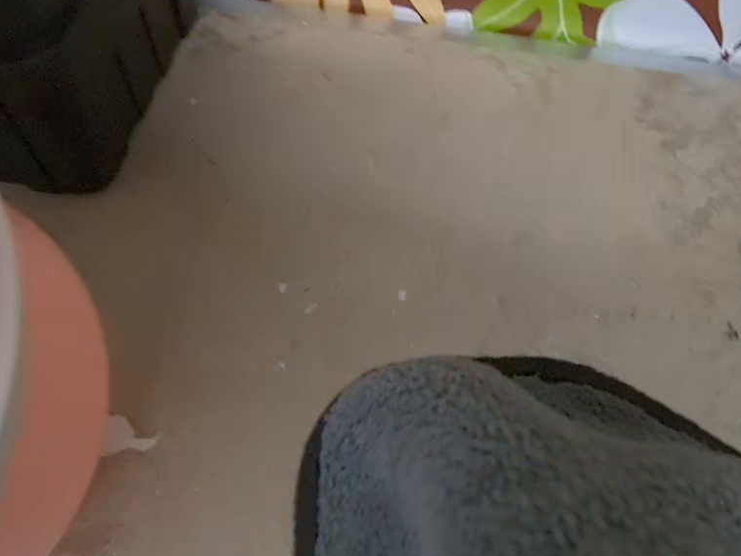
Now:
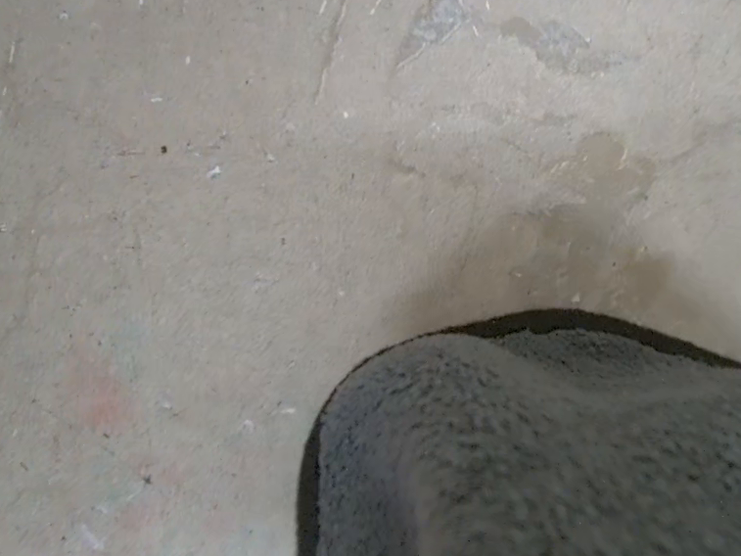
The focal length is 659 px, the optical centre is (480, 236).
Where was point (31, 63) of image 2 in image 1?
[338, 334]
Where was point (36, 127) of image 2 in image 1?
[336, 366]
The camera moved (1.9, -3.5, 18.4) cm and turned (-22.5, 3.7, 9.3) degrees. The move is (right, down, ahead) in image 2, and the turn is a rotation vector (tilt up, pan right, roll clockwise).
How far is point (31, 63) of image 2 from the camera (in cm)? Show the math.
Match in image 1: (338, 334)
Lens distortion: small, but non-square pixels can throw off triangulation
Estimated depth ≈ 18.9 cm
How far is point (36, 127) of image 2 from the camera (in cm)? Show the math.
Match in image 1: (336, 366)
Lens distortion: small, but non-square pixels can throw off triangulation
Estimated depth ≈ 18.5 cm
